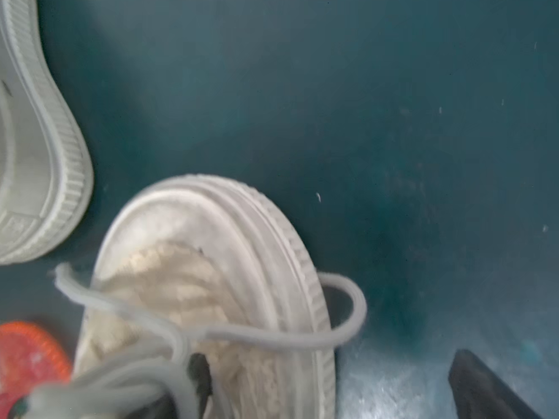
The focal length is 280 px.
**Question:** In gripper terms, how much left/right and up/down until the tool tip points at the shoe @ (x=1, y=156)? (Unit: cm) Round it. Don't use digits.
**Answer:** fifteen centimetres left / five centimetres up

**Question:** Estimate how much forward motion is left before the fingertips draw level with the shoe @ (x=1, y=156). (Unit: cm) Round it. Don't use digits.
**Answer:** six centimetres

